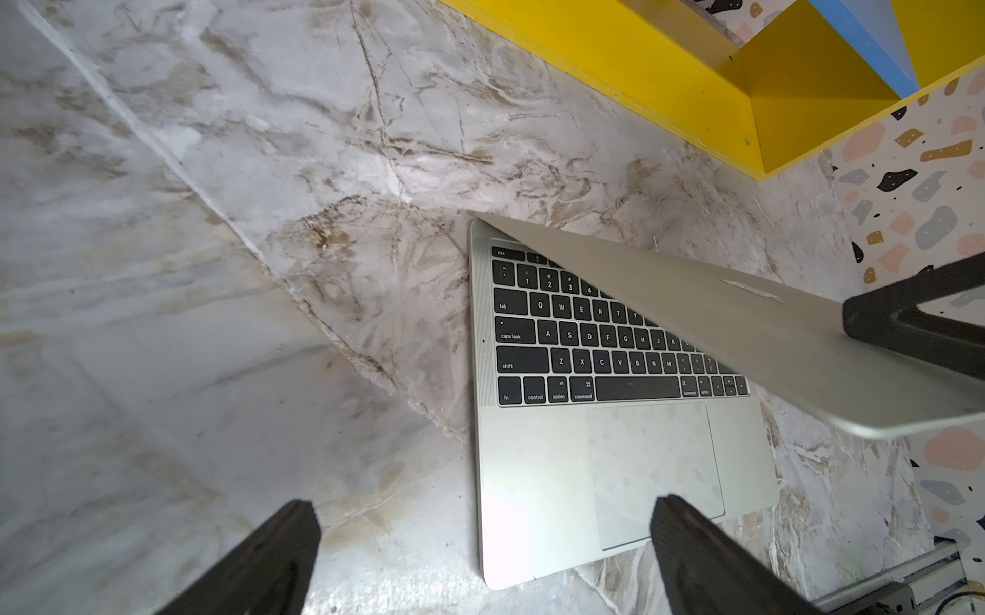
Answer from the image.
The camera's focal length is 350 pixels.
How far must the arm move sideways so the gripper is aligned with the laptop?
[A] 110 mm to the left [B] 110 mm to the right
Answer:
[B]
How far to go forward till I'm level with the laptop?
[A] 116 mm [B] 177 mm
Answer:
[B]
